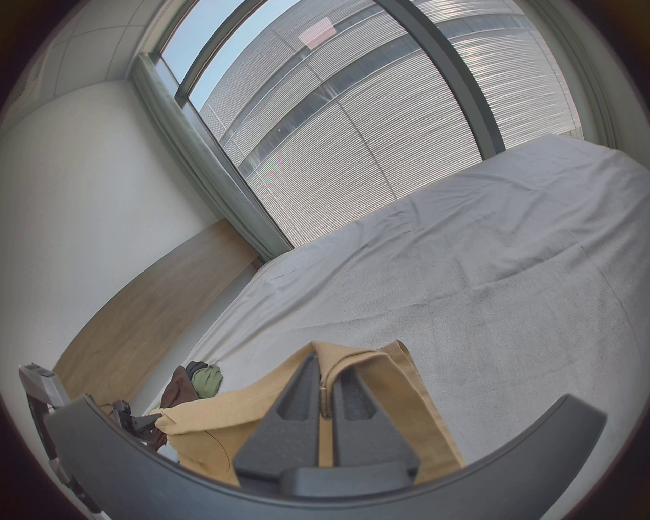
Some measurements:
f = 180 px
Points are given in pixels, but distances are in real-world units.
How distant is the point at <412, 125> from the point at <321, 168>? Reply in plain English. About 55.6 cm apart.
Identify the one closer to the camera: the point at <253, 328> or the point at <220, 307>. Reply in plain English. The point at <253, 328> is closer.
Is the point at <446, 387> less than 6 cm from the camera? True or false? false
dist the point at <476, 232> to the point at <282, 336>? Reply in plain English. Looks like 50.5 cm.
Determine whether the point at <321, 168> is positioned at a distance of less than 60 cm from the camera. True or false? false
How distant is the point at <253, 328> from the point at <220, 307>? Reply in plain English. Close to 62.4 cm.
